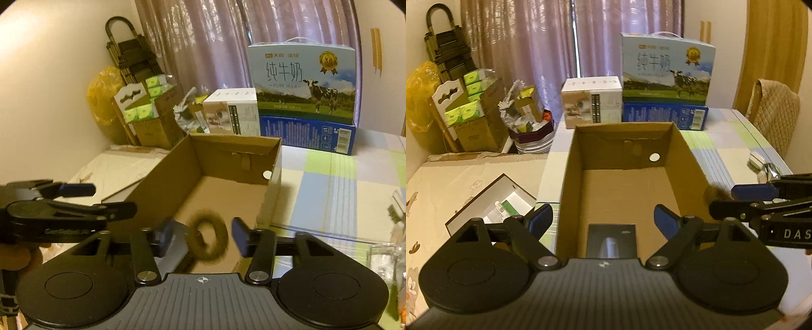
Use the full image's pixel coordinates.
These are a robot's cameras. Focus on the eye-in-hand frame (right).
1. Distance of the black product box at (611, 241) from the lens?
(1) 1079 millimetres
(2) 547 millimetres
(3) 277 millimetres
3
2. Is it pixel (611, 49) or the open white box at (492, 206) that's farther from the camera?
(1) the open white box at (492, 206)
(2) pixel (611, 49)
2
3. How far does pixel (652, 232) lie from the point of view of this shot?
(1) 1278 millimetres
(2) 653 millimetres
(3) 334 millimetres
3
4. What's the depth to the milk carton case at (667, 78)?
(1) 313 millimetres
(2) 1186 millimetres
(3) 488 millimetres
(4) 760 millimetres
3
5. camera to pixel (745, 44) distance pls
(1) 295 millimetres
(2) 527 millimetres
2
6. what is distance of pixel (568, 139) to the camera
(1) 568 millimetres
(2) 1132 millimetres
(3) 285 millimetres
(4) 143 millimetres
1
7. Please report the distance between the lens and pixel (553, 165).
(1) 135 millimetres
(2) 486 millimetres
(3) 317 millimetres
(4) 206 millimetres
2
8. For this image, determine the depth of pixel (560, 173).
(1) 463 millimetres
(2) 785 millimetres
1
